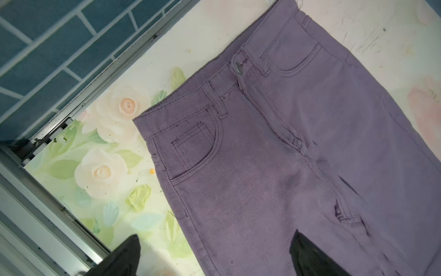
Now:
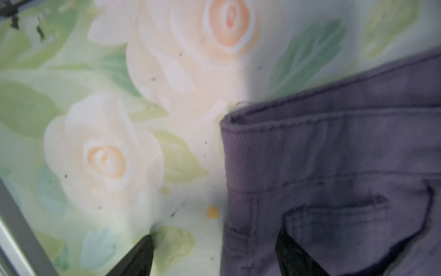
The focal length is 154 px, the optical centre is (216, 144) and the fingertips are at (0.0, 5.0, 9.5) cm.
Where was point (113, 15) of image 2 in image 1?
[89, 122]
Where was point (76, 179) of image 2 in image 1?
[92, 186]
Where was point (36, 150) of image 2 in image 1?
[72, 182]
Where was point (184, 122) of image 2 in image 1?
[126, 143]
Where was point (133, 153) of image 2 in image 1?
[111, 164]
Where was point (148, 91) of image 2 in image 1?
[109, 139]
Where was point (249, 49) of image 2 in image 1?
[139, 110]
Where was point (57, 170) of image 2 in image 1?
[83, 186]
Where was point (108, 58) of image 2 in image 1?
[91, 136]
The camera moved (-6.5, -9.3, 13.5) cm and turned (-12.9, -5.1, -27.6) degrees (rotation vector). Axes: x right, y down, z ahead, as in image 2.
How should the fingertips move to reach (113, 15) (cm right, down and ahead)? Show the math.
Same point in image 1: (89, 122)
Lens distortion: small, but non-square pixels can throw off triangulation
Estimated depth ~ 7.6 cm
Right of the camera ~ -5.0 cm
Down from the camera ~ -5.9 cm
From the fingertips = (right, down, depth) - fingertips = (-5.0, -5.9, 7.6) - (0.0, 5.0, 9.5) = (-5.0, -10.9, -1.9) cm
Between the fingers? no
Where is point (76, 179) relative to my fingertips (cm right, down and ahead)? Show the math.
Same point in image 1: (92, 186)
Lens distortion: small
Corrected for the turn = (92, 186) rotated by (12.9, 5.1, 27.6) degrees = (115, 95)
Shift in y = 95 - 179 = -84 px
Pixels from centre = 95 - 144 = -49 px
Depth = (focal length * move down - pixels from centre * move ahead) / shift = (154 * (-9.3) - (-49) * 13.5) / (-84) = (-1432.2 - (-661.5)) / (-84) = -770.7 / (-84) = 9.2 cm
Right of the camera ~ -8.4 cm
Down from the camera ~ 1.9 cm
From the fingertips = (right, down, depth) - fingertips = (-8.4, 1.9, 9.2) - (0.0, 5.0, 9.5) = (-8.4, -3.1, -0.3) cm
Between the fingers? no
